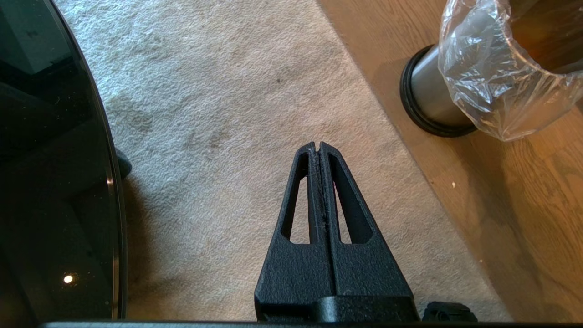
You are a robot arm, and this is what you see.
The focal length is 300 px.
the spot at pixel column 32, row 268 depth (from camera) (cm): 21.8
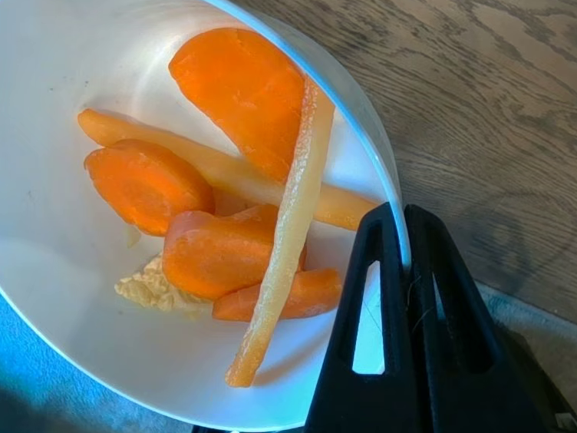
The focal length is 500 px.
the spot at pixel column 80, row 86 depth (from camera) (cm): 14.6
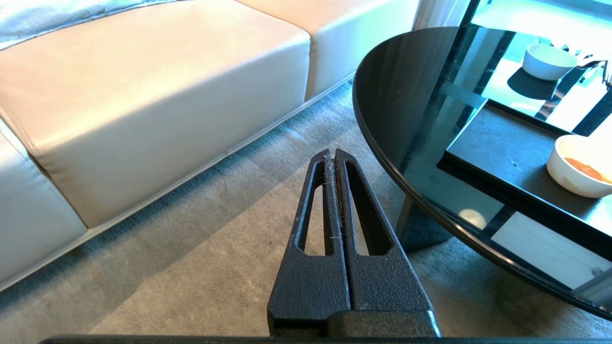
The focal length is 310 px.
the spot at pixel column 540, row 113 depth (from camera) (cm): 68.9
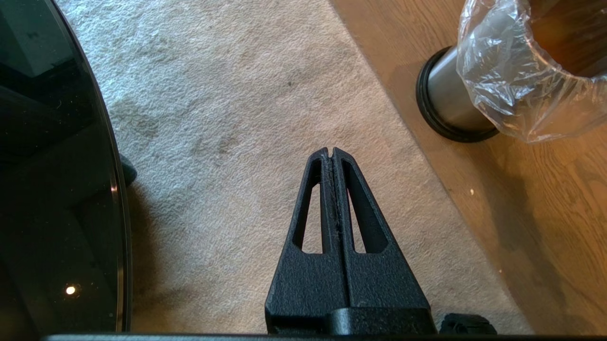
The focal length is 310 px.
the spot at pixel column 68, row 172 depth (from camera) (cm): 23.0
